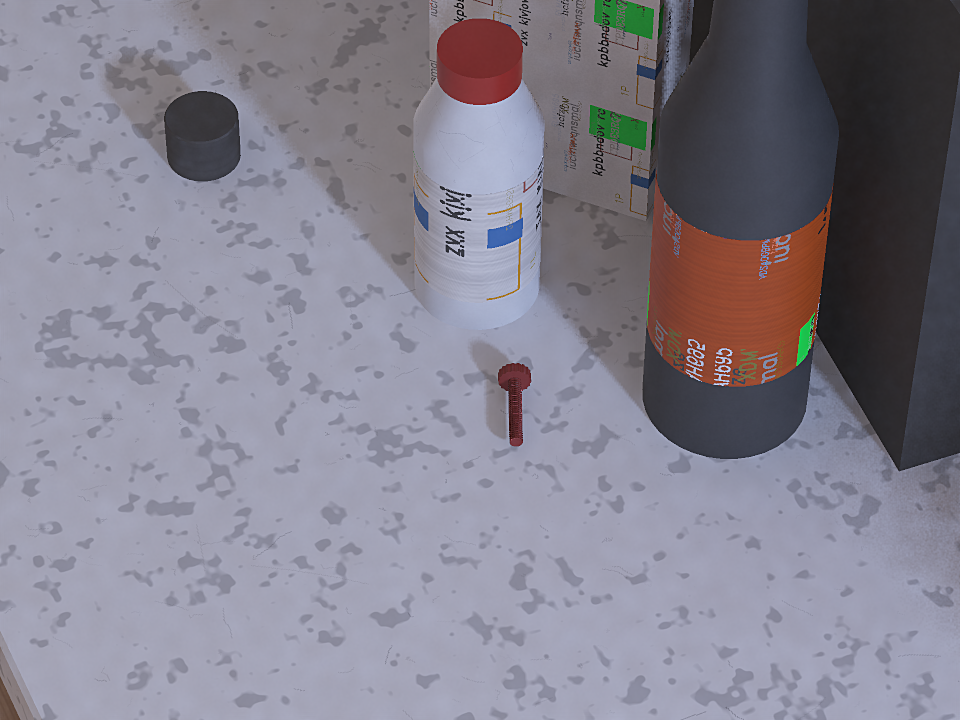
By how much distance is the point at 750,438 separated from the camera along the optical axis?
128.4 cm

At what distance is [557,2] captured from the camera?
1302mm

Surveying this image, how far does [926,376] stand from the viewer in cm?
125.2

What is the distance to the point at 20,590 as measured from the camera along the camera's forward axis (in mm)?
1250

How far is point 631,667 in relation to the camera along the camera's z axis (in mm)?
1231

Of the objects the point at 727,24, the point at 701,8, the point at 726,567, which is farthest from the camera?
the point at 701,8

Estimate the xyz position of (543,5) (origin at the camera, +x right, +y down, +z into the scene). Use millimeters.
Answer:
(23, -128, 1306)

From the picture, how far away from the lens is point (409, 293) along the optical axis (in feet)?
4.404

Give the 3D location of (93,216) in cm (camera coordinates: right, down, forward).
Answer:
(-14.6, -5.4, 136.7)

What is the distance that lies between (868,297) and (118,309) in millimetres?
279

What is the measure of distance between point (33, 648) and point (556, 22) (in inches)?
11.62

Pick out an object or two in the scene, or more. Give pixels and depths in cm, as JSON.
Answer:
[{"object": "cylinder", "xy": [202, 136], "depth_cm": 136.4}, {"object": "bolt", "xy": [515, 385], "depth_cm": 130.2}]

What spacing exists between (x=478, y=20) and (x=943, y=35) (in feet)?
0.628

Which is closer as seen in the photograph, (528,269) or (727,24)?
(727,24)

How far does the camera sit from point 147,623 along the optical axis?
4.072 feet

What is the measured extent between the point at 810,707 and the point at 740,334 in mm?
130

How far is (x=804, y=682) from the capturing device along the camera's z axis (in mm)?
1227

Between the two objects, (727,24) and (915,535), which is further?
(915,535)
